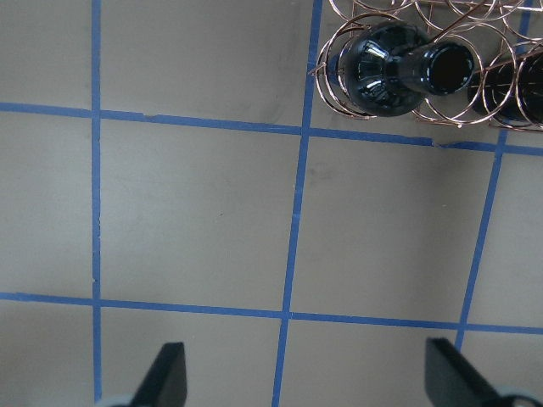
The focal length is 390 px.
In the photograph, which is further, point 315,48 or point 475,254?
point 475,254

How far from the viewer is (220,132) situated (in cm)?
46.3

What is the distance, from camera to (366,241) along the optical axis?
49.6 centimetres

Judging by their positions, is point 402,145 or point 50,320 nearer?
point 402,145

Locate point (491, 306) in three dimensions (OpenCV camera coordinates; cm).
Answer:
(28.9, 13.6, 52.0)

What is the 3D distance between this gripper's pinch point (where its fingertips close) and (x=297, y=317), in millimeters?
369

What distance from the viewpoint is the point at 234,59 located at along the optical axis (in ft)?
1.46

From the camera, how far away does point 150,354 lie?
52.4 centimetres

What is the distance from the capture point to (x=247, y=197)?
48.1cm

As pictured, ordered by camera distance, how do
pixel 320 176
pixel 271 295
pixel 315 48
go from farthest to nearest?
pixel 271 295, pixel 320 176, pixel 315 48

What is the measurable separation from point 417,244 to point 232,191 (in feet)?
0.79

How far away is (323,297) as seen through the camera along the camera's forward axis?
51.1 centimetres

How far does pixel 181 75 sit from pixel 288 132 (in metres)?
0.14

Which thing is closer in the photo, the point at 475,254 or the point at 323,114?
the point at 323,114

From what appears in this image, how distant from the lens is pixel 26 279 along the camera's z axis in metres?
0.50

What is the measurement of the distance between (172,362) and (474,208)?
0.46m

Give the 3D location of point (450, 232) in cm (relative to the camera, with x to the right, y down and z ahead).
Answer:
(22.3, 3.7, 49.6)

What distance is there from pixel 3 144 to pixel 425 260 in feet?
1.75

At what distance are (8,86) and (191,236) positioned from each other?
0.886 ft

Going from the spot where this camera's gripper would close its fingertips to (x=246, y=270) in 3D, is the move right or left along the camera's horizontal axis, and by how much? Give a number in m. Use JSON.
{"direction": "left", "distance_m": 0.046}

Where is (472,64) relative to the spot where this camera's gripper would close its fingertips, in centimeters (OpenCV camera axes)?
(9.3, -13.2, 4.8)

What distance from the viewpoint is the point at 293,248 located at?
1.628 feet

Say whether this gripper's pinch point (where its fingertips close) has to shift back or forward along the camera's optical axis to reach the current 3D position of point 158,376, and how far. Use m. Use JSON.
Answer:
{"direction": "back", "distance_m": 0.041}

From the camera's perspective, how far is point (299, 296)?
51.0cm

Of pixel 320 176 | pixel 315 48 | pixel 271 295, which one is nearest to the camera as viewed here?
pixel 315 48

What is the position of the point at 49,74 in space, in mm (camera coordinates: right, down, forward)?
(-253, -147, 445)

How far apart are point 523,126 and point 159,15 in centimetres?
42.4
